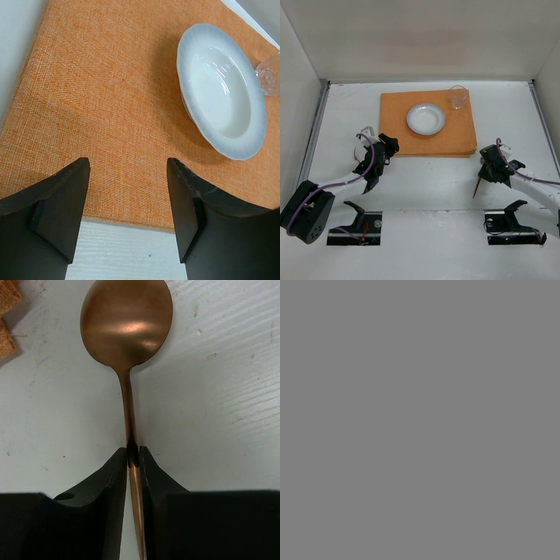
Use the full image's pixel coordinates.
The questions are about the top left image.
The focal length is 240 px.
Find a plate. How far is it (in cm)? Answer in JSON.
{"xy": [221, 100], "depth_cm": 34.0}
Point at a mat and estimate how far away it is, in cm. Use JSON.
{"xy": [108, 91], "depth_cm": 23.3}
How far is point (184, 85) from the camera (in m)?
0.25
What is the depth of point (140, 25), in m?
0.28
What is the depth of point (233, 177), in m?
0.31
